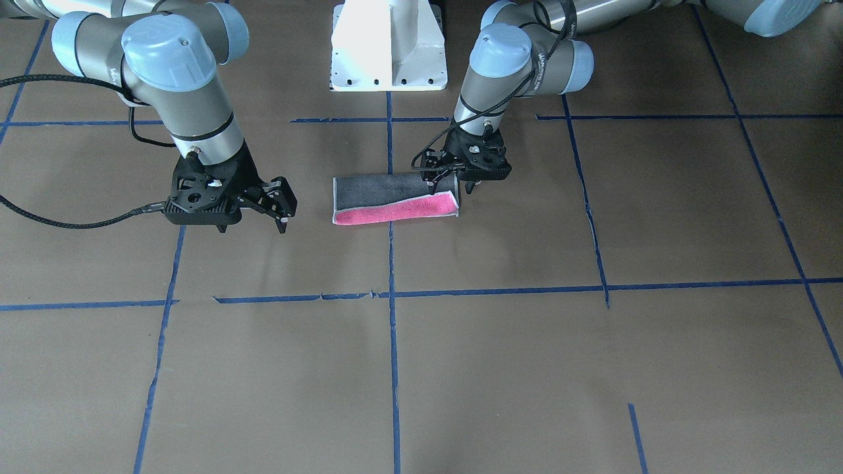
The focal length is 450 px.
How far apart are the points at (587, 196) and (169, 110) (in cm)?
76.2
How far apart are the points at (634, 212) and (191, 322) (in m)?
0.869
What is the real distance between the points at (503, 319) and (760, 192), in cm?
63.4
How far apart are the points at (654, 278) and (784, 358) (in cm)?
25.5
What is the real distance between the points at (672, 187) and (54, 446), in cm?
121.0
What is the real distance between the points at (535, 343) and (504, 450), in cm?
18.6
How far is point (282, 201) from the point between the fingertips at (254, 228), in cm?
10.2
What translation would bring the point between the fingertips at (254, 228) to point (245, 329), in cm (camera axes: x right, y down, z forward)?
-4.9, 17.5, 9.0
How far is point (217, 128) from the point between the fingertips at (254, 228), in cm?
22.5
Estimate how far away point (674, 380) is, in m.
0.792
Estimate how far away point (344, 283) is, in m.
0.842
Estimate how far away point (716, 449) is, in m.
0.751
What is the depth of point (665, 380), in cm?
78.8
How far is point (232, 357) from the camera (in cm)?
77.8
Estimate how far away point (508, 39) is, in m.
0.611
